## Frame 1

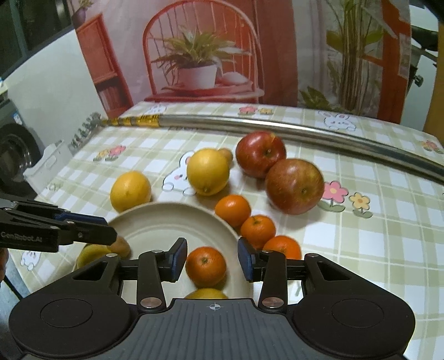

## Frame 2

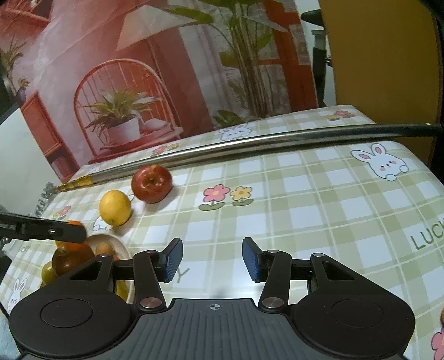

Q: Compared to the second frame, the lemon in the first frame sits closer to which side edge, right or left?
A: right
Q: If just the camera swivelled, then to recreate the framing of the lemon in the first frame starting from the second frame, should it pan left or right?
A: left
